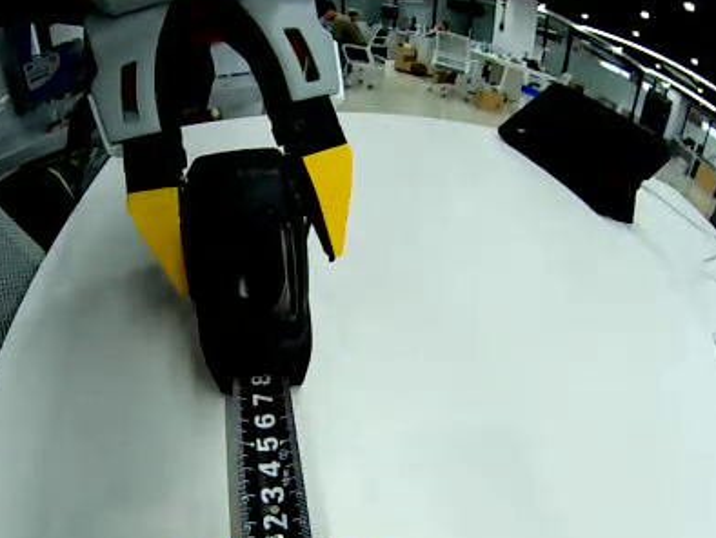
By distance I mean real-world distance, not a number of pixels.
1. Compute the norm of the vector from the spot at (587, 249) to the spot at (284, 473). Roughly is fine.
31 cm
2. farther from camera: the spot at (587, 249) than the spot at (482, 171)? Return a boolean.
false
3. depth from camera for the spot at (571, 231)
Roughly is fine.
32 cm
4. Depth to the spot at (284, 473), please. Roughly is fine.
12 cm
